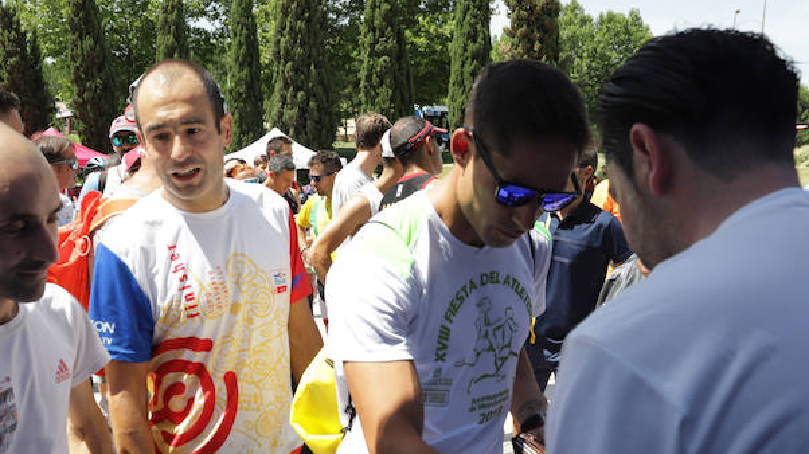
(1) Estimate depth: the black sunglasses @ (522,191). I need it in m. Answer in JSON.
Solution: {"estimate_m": 1.518}
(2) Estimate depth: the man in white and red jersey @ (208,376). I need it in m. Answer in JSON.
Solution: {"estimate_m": 1.999}
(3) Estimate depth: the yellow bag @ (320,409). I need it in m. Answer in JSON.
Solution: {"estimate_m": 1.849}
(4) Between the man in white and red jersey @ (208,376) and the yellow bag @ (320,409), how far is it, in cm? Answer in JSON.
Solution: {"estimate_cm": 27.4}
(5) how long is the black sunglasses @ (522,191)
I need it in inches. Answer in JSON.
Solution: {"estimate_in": 7.3}
